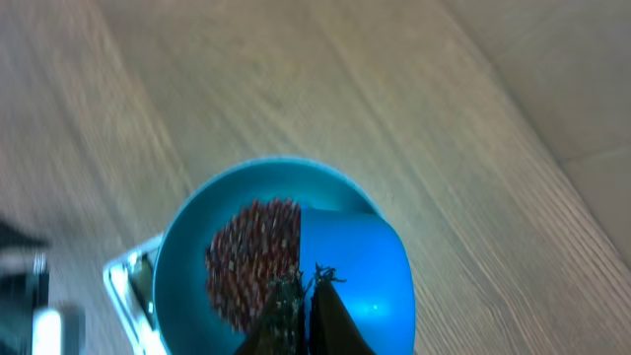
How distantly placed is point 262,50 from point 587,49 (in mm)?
318

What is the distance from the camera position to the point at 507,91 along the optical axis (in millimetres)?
384

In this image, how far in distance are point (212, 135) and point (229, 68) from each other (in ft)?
0.26

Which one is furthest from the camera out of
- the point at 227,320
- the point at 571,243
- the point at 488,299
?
the point at 571,243

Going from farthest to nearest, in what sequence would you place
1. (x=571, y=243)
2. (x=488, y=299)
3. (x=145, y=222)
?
1. (x=571, y=243)
2. (x=488, y=299)
3. (x=145, y=222)

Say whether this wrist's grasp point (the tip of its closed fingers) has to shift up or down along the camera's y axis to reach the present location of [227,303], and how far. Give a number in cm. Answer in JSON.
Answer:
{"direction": "down", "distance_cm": 6.7}

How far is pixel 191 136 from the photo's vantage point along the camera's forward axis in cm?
32.9

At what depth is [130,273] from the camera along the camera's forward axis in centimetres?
28.3

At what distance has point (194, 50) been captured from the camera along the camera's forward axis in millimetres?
348

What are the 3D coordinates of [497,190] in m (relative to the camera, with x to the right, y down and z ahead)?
(0.207, 0.017, 0.357)

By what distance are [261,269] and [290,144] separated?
0.14 meters

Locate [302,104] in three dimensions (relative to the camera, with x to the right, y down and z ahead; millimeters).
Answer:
(-12, -79, 350)

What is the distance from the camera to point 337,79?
0.36 m

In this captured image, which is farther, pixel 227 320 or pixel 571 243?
pixel 571 243

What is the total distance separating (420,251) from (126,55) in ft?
1.23

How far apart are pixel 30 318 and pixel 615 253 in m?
0.51

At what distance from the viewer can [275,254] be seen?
0.860 feet

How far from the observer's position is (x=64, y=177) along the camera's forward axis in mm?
307

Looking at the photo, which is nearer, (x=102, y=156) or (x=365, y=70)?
(x=102, y=156)

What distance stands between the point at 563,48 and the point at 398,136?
6.96 inches

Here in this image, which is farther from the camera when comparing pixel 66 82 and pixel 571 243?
pixel 571 243

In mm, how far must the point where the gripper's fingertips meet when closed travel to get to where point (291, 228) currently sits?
174

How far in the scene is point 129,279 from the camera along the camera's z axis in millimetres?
282

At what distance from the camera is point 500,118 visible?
37.5 centimetres

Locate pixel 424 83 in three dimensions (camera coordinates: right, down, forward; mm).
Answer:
(130, -108, 373)

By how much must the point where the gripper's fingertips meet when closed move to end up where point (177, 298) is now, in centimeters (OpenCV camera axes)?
(-9.7, 5.3, 13.3)

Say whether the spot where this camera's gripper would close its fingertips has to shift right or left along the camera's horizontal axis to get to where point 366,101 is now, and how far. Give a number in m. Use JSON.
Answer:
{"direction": "right", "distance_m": 0.060}
